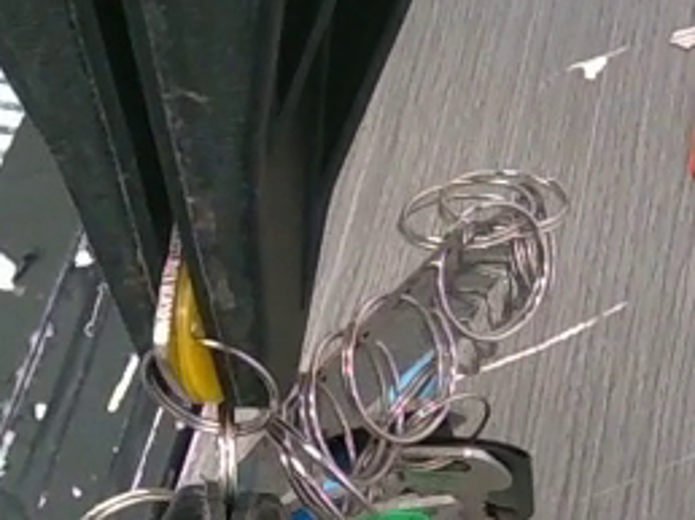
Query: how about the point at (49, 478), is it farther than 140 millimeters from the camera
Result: Yes
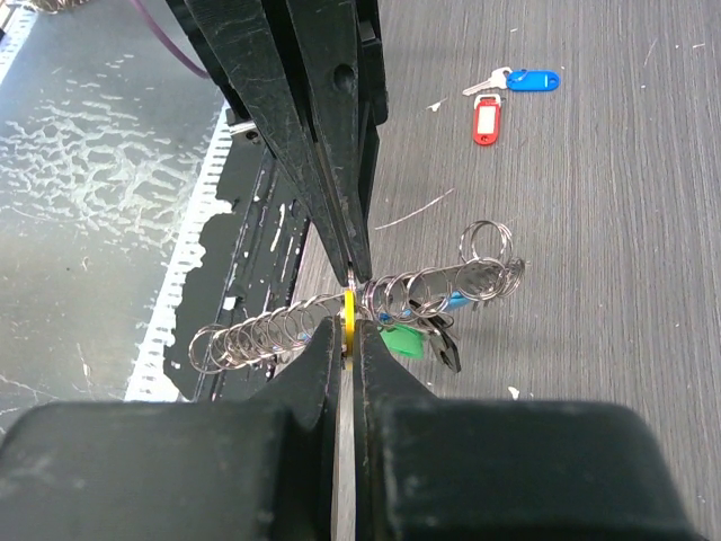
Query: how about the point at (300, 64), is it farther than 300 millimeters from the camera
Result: No
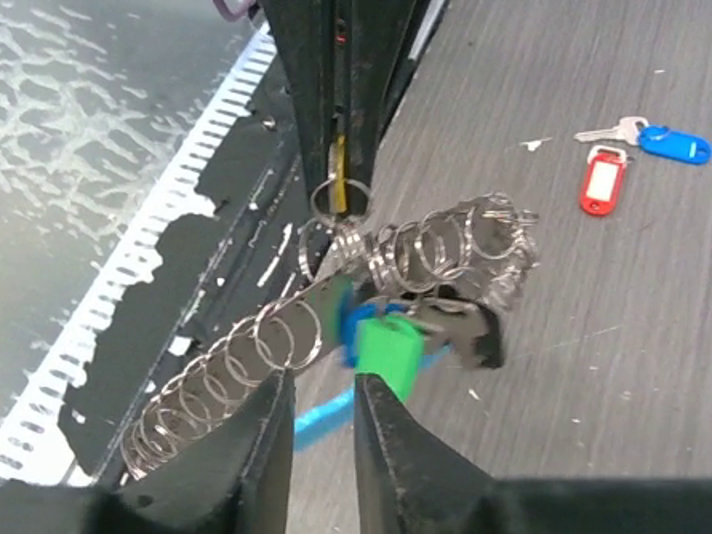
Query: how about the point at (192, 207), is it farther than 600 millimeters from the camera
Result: No
